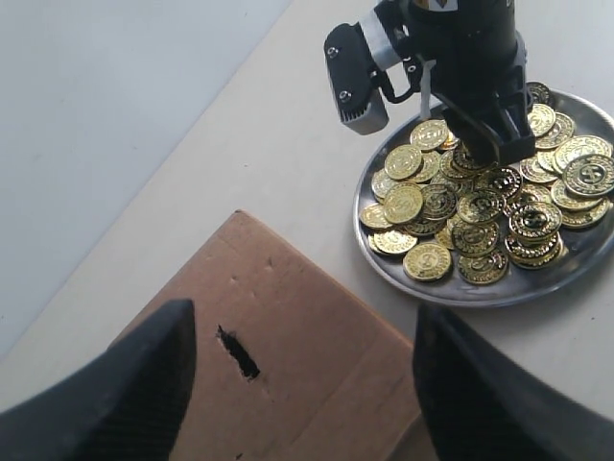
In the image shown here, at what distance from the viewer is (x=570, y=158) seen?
1.118ft

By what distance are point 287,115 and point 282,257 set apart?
12.16 inches

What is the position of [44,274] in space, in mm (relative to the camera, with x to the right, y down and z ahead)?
(-319, 80, 583)

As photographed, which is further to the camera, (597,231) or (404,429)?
(597,231)

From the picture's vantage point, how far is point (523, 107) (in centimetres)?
29.3

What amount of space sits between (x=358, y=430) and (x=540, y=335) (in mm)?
151

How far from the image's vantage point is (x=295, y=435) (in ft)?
0.73

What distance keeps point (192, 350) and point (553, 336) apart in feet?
0.84

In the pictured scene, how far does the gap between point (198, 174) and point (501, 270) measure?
15.18 inches

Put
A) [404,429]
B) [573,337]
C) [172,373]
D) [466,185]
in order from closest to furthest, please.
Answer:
1. [172,373]
2. [404,429]
3. [573,337]
4. [466,185]

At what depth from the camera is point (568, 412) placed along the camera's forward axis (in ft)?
0.24

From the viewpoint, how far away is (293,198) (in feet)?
1.57

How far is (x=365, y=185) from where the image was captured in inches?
16.59

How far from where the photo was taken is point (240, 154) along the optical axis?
0.57m

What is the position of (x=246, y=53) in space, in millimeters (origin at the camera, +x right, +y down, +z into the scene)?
(-86, -228, 693)

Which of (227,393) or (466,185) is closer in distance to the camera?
(227,393)

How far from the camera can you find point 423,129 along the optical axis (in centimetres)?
42.4

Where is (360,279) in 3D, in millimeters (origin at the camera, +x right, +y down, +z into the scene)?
(45, 57, 384)

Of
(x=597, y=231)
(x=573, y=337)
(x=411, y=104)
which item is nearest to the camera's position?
(x=573, y=337)

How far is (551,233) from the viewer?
32.1 cm

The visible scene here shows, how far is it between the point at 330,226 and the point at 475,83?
0.19 metres

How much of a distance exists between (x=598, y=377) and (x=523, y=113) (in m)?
0.16

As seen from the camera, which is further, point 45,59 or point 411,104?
point 45,59
